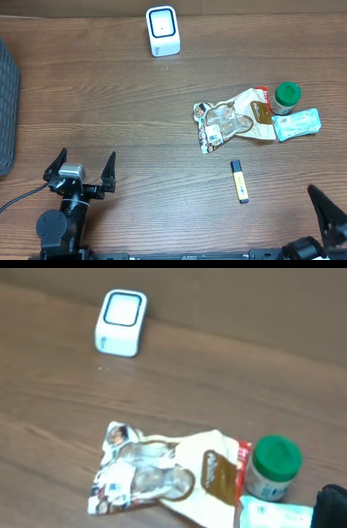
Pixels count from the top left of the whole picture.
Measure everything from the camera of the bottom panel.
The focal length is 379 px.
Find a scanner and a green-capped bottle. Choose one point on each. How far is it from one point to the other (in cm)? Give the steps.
Scanner: at (121, 322), depth ≈ 77.0 cm
Green-capped bottle: at (275, 464), depth ≈ 50.8 cm
Offset in the image plane ≈ 30.9 cm
Depth offset = 77.0 - 50.8 = 26.2 cm
Total distance = √(offset in the image plane² + depth offset²) = √(30.9² + 26.2²) = 40.5 cm
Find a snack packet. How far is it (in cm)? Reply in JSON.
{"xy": [168, 480], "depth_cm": 54.3}
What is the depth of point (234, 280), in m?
0.74
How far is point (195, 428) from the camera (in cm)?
65.7
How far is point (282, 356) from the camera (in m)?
0.78
